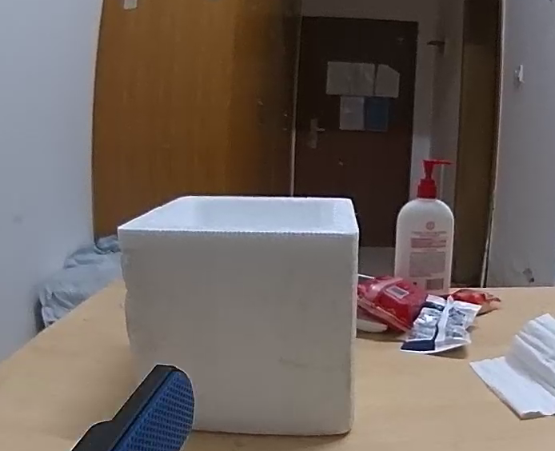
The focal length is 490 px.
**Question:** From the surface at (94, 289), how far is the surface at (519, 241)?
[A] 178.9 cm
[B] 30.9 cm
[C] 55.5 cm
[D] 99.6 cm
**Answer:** A

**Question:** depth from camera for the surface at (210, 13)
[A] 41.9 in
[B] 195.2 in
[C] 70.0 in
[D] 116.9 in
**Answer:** C

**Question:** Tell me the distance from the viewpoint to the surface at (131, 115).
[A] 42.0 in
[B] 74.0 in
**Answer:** B

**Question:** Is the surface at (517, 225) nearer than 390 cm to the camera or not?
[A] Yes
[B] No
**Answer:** A

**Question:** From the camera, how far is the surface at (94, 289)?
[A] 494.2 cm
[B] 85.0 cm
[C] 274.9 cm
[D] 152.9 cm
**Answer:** D

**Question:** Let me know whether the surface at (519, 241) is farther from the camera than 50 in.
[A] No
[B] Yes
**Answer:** B

